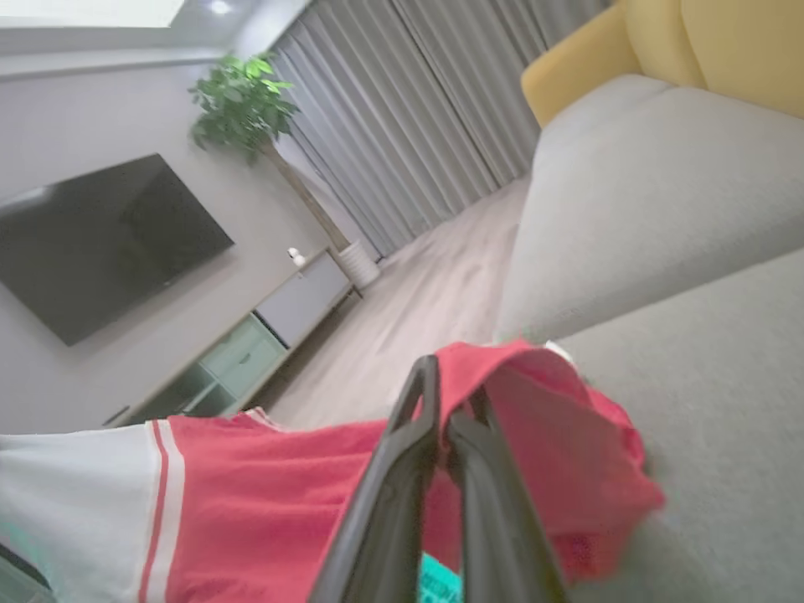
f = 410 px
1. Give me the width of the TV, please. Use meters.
The breadth of the TV is about 0.75 m.
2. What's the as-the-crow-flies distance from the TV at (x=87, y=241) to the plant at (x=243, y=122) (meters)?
A string stretched from the TV at (x=87, y=241) to the plant at (x=243, y=122) would measure 1.47 m.
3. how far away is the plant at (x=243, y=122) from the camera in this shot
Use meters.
Seen from the camera, the plant at (x=243, y=122) lies at a depth of 3.01 m.
